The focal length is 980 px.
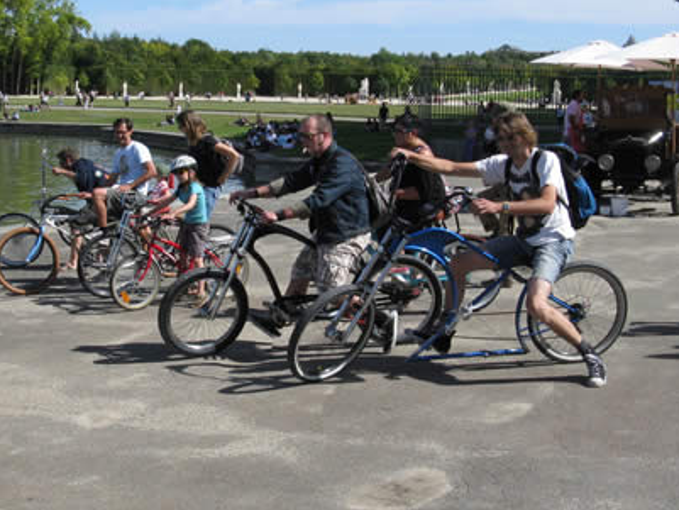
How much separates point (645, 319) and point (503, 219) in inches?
120

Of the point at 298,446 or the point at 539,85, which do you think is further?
the point at 539,85

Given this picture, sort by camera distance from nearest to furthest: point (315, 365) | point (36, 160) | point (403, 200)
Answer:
point (315, 365) → point (403, 200) → point (36, 160)

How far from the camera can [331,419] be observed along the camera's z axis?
5976mm

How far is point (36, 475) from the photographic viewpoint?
4996 mm

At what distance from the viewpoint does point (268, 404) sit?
6.26 m

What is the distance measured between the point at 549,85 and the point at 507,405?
139ft

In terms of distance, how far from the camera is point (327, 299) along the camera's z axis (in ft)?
21.1

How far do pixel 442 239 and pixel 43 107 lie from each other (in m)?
74.4

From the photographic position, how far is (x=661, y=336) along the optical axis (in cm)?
818

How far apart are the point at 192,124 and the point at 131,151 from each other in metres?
1.06

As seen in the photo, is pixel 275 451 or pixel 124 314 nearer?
pixel 275 451

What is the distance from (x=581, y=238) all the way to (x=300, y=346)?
310 inches

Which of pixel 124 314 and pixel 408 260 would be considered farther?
pixel 124 314

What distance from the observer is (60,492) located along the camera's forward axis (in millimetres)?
4779

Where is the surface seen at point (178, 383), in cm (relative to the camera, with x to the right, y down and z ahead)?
(-110, 88, 666)

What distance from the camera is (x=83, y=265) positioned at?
9272 mm

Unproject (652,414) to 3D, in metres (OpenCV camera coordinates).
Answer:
(1.91, 0.97, 6.19)

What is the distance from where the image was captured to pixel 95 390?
6.47 metres

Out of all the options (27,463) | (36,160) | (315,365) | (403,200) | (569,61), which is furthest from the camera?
(36,160)

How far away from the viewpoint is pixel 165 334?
7128 millimetres

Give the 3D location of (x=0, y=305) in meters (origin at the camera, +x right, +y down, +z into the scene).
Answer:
(-3.18, 0.48, 9.04)

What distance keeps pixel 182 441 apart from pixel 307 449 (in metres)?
0.72
